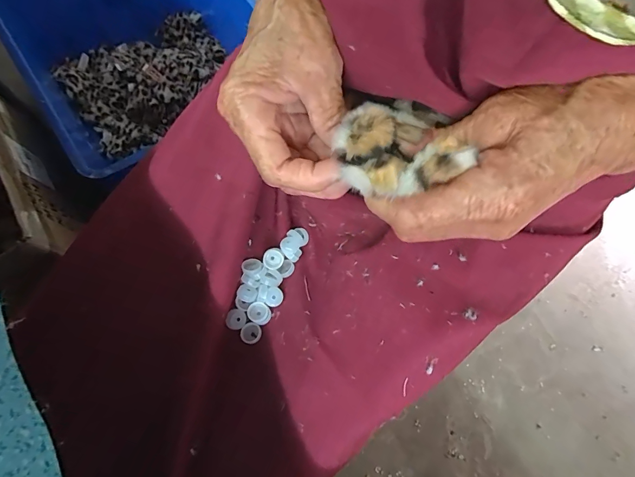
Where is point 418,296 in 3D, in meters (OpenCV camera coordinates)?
(0.073, 0.042, 0.261)

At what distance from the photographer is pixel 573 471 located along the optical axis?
840 mm

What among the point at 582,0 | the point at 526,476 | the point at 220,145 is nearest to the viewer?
the point at 582,0

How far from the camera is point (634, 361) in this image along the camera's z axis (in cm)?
94.3

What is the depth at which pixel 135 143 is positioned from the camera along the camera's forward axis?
910 mm

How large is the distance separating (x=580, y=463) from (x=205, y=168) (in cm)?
107.8

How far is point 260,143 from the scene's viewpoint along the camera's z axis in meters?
0.189

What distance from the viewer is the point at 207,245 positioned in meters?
0.282

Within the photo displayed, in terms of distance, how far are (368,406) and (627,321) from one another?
113.2 centimetres

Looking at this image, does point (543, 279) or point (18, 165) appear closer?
point (543, 279)

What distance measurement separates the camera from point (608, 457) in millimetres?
864

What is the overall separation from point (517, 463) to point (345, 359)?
85.0cm

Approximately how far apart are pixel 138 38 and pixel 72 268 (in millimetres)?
1019

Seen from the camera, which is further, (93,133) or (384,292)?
(93,133)

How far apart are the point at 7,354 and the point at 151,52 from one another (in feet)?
3.683

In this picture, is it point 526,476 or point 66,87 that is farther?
point 66,87

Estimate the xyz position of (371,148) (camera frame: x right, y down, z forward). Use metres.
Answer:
(0.027, -0.045, 0.179)

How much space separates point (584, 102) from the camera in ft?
0.515

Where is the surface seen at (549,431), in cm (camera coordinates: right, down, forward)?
(55.6, 46.3, 85.7)

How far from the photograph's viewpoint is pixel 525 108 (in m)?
0.163

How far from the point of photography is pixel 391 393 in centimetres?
24.4

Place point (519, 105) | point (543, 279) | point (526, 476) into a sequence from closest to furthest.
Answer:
point (519, 105) < point (543, 279) < point (526, 476)
